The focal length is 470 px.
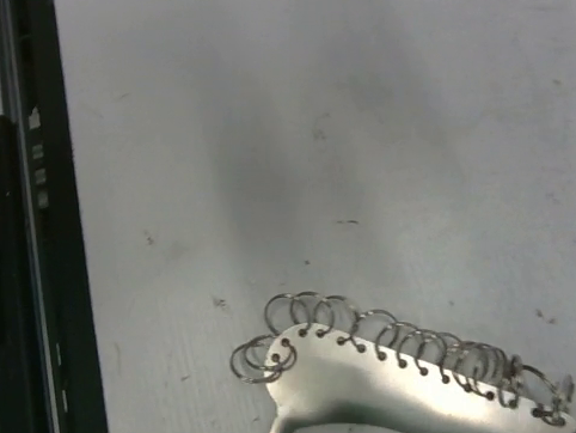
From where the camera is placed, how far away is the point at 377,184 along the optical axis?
0.243m

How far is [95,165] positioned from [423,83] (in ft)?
0.617

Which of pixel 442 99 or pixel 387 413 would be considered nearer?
pixel 387 413

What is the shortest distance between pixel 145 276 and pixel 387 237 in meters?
0.125

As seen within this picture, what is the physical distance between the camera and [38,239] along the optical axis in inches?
10.02

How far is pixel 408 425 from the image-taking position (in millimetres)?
205

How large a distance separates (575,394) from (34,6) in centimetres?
37.8

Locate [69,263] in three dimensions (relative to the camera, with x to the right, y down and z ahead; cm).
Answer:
(-11.6, 2.5, 24.9)

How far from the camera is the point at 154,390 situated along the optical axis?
8.76 inches

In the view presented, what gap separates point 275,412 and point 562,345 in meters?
0.134

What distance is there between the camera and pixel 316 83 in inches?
10.52

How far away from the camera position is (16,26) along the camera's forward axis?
1.000ft

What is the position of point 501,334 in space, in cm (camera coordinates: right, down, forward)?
(9.8, 5.4, 21.3)

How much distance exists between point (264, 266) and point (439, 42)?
0.520 ft

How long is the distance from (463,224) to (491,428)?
0.094m

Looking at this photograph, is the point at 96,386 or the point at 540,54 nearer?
the point at 96,386

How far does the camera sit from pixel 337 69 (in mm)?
268

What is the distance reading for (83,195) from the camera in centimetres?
26.1

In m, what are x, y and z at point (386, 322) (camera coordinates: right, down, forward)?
(0.047, 0.050, 0.221)

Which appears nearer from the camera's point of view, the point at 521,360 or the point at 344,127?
the point at 521,360

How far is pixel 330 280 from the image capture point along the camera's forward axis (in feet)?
0.755
